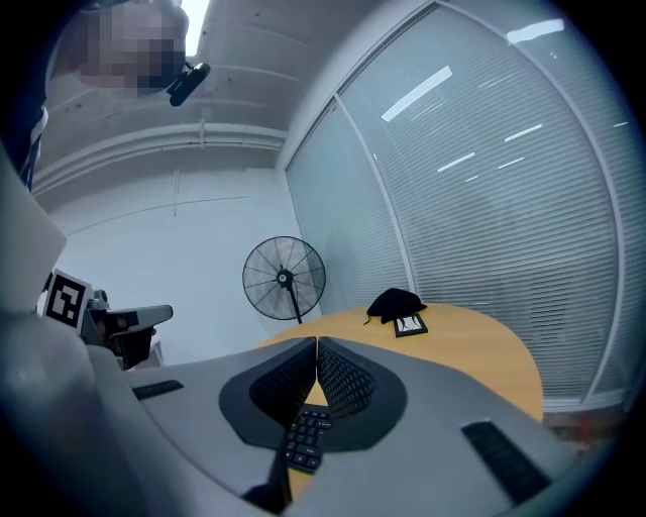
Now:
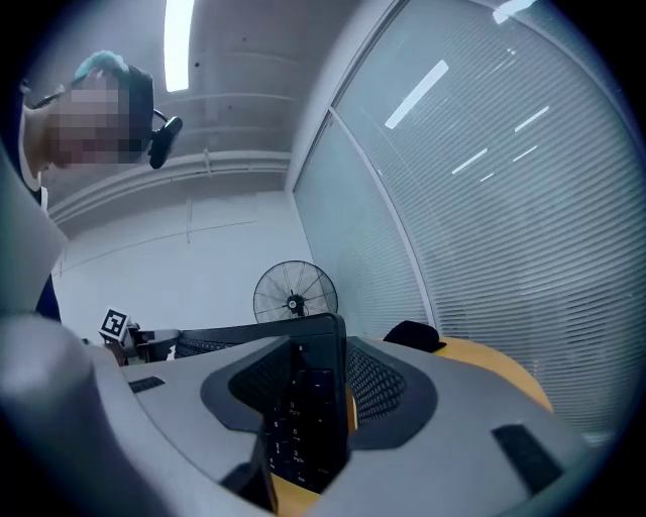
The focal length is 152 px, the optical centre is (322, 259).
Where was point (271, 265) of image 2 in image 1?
[261, 240]
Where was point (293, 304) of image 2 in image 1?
[283, 278]
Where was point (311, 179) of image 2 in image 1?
[307, 160]
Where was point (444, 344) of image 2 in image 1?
[425, 307]
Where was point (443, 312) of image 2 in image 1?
[423, 287]
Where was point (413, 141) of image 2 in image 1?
[410, 138]
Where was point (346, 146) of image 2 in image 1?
[347, 133]
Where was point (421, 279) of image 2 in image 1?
[405, 255]
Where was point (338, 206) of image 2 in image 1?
[333, 188]
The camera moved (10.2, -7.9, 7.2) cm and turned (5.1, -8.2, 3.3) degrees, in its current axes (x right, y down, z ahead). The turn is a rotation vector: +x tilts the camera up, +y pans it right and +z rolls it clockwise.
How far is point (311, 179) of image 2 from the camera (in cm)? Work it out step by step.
Same point in image 1: (307, 160)
Lens distortion: too large to triangulate
Depth by eye ≈ 139.0 cm
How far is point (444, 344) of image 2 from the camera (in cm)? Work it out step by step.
Same point in image 1: (425, 307)
Lens distortion: too large to triangulate
Depth by eye ≈ 45.0 cm
